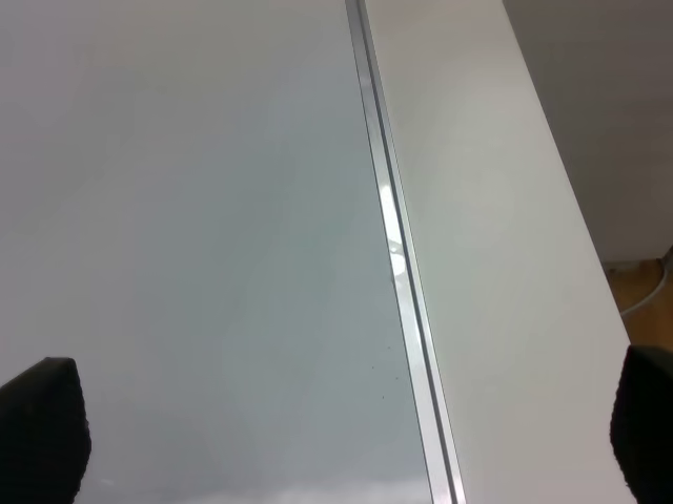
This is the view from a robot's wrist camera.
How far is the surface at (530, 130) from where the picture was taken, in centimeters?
I'd say 52.1cm.
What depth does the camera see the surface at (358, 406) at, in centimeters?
Close to 36.7cm.
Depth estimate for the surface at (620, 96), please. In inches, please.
Roughly 39.7in.
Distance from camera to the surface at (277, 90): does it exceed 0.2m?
yes
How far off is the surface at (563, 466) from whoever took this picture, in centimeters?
Somewhere near 35.6cm.
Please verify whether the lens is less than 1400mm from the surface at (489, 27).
yes
